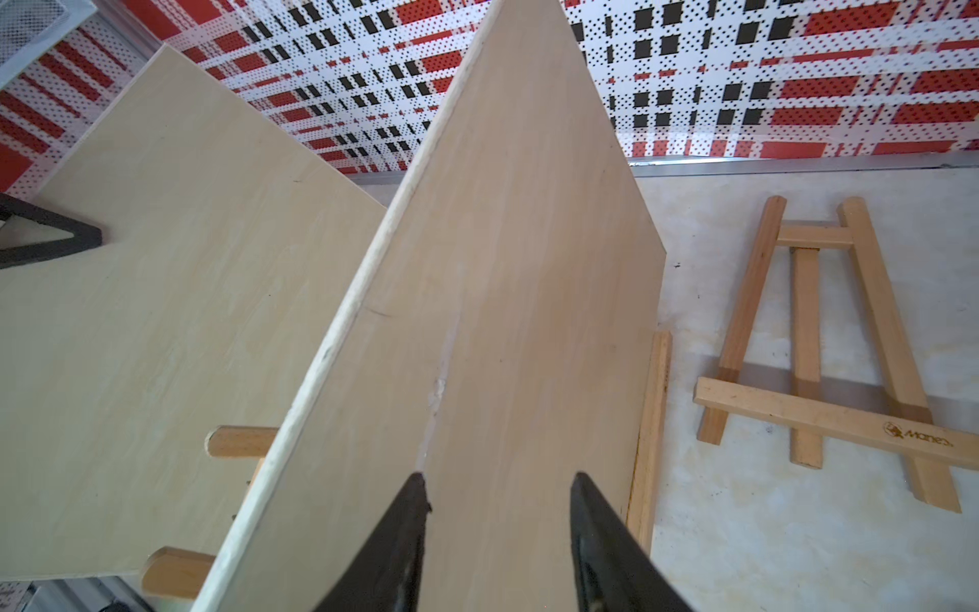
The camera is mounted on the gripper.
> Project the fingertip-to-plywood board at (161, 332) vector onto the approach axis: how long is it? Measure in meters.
approximately 0.174 m
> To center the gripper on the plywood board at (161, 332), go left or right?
left
